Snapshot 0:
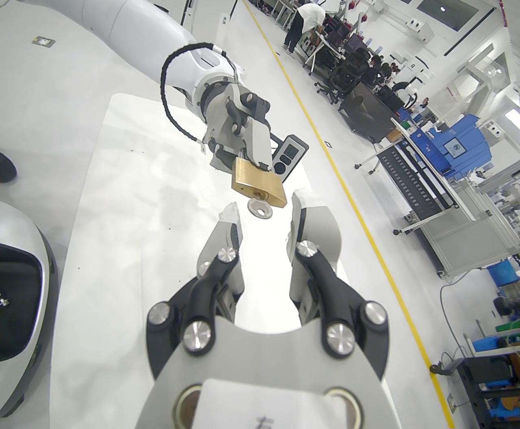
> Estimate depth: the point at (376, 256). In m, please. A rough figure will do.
2.0
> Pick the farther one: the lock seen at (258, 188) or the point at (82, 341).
point at (82, 341)
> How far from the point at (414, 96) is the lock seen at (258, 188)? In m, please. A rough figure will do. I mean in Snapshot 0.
4.8
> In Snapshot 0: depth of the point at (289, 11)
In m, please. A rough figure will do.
5.2
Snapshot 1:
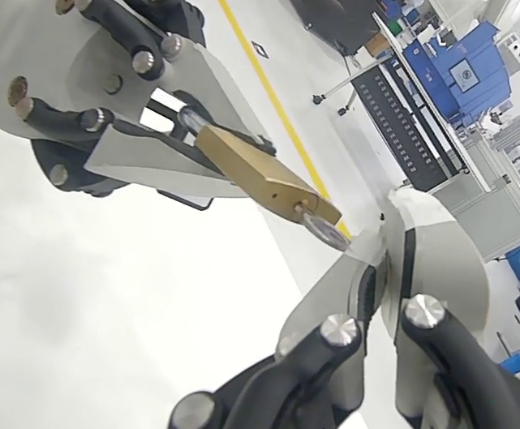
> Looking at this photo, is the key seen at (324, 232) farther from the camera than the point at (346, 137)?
no
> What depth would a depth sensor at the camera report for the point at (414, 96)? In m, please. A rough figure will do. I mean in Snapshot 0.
3.5
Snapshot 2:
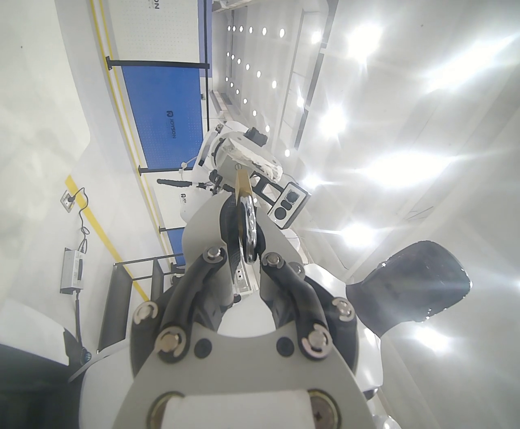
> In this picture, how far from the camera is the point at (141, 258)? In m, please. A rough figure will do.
2.8
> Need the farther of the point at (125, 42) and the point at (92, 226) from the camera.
point at (125, 42)
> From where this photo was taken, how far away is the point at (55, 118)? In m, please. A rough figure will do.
0.4
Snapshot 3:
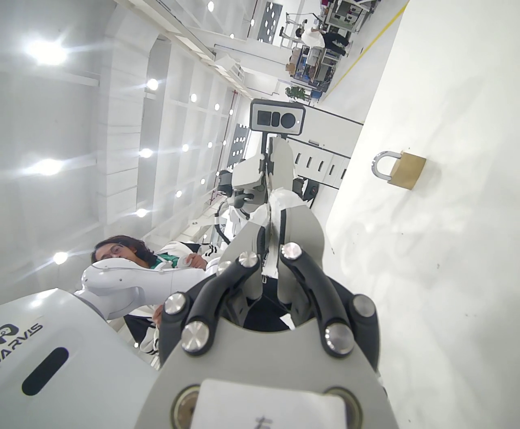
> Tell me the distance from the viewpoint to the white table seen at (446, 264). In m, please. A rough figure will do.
0.2
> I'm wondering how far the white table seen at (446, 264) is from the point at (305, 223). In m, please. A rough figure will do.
0.2
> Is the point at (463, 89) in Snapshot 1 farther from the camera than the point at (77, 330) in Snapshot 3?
yes
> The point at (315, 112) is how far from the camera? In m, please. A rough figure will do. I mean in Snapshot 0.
3.6
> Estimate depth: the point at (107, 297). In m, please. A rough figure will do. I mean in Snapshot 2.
1.7
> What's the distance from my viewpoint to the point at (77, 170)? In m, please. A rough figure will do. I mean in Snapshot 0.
1.0
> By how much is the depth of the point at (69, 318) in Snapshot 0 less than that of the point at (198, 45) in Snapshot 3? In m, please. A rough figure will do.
3.6
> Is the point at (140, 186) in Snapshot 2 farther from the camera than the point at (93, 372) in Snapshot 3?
yes
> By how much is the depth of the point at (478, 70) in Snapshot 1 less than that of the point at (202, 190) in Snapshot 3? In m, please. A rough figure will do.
1.1
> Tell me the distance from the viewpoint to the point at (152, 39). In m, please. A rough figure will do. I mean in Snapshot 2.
2.1
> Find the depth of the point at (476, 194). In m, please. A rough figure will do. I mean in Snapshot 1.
2.9
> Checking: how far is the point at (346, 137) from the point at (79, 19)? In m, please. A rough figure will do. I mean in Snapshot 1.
3.3
